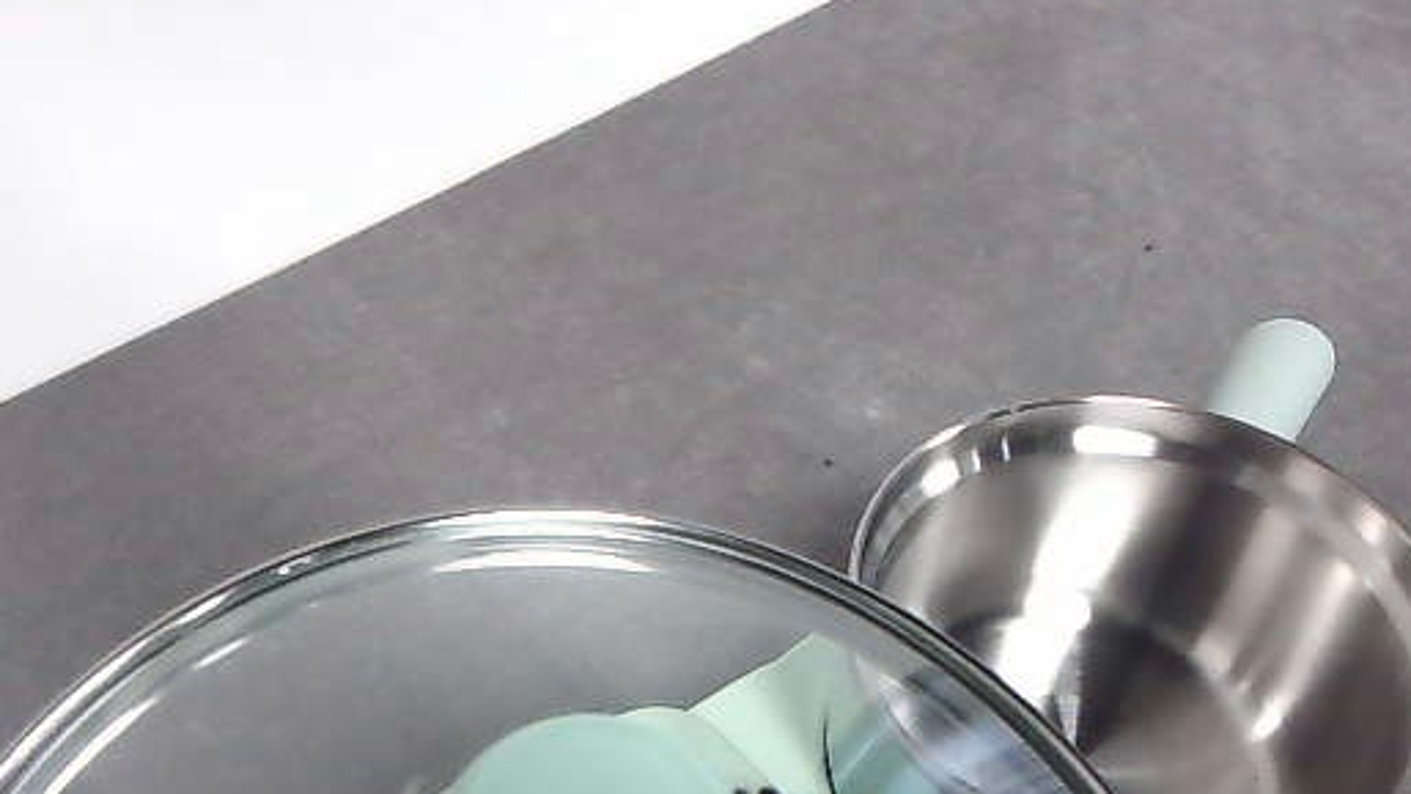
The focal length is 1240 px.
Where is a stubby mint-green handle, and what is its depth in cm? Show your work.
Pixel: (1264, 377)
Edge pixels: (1234, 352), (1321, 399)
Span in pixels = sqrt((1321 - 1234)**2 + (399 - 352)**2) = 99 px
True span ~ 3.2 cm
Distance = focal length * true span / span in pixels = 1240 * 3.2 / 99 = 40.1 cm
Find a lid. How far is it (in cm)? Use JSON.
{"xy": [245, 789], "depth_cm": 16.6}
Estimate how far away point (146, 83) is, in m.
0.562
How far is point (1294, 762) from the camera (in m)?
0.366
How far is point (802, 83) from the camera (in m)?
0.748
